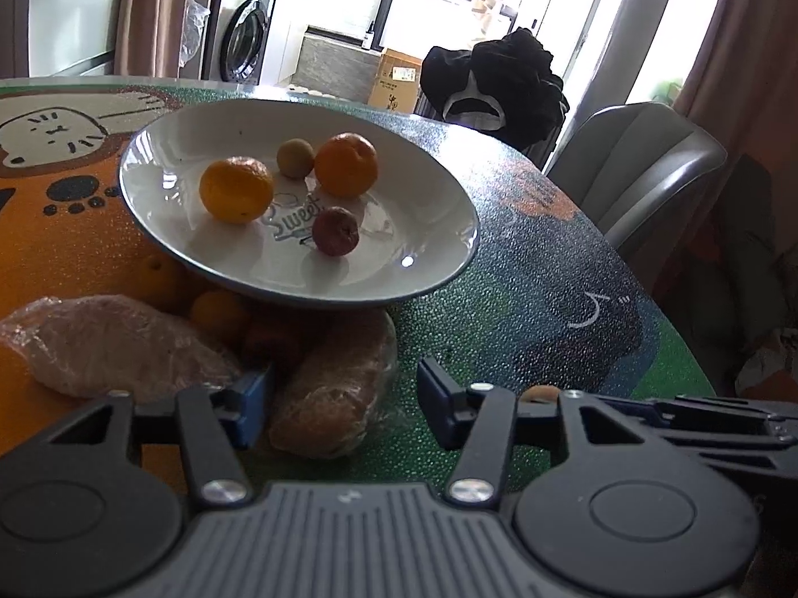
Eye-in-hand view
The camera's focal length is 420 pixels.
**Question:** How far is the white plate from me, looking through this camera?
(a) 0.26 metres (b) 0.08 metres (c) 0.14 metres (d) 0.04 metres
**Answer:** a

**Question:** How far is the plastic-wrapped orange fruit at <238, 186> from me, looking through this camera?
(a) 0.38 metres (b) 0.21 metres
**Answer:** b

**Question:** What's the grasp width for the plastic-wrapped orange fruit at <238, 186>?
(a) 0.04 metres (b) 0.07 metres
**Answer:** a

